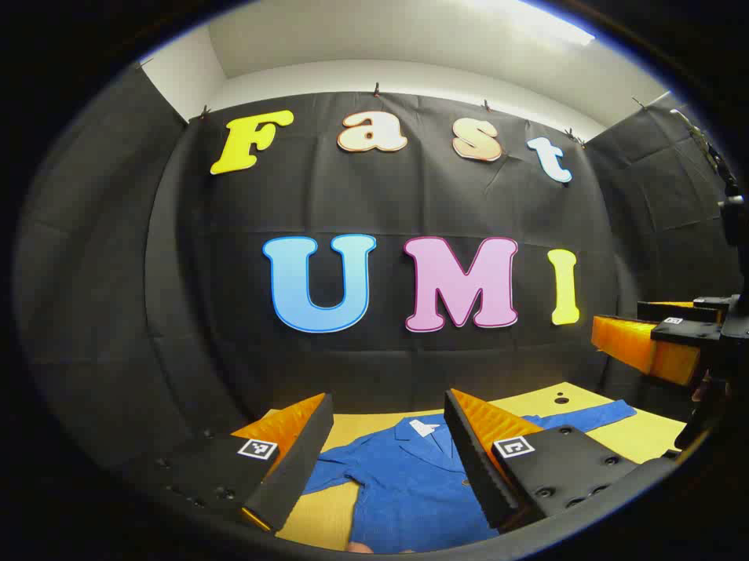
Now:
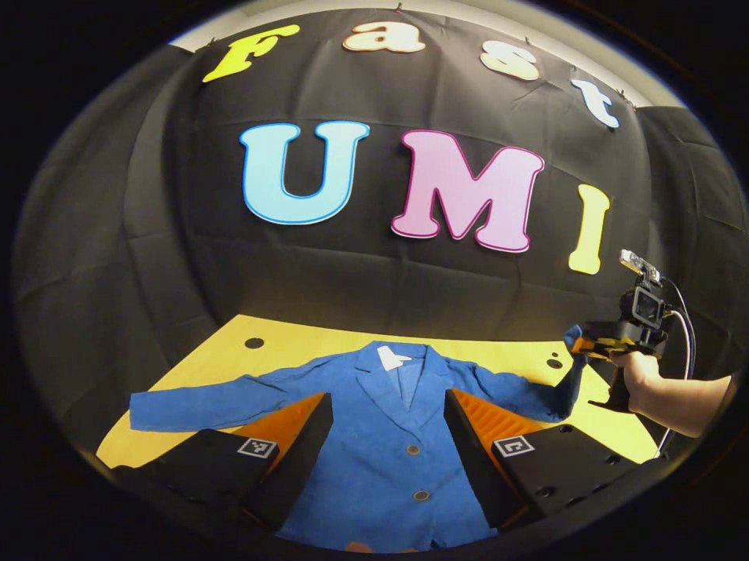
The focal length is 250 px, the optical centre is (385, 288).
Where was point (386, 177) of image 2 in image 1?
[395, 281]
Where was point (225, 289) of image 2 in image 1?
[257, 386]
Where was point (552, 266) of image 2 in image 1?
[539, 326]
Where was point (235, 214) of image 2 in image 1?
[266, 323]
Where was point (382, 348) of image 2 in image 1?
[413, 422]
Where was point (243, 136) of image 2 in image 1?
[266, 248]
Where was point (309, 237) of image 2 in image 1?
[336, 340]
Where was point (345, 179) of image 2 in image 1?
[362, 289]
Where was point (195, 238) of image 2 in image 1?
[222, 340]
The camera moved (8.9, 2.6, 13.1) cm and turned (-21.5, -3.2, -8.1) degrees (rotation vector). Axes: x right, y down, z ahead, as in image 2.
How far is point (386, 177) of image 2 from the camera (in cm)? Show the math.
Match in image 1: (395, 281)
Lens distortion: too large to triangulate
Depth ≈ 54.9 cm
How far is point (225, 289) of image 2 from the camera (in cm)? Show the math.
Match in image 1: (257, 386)
Lens distortion: too large to triangulate
Depth ≈ 69.3 cm
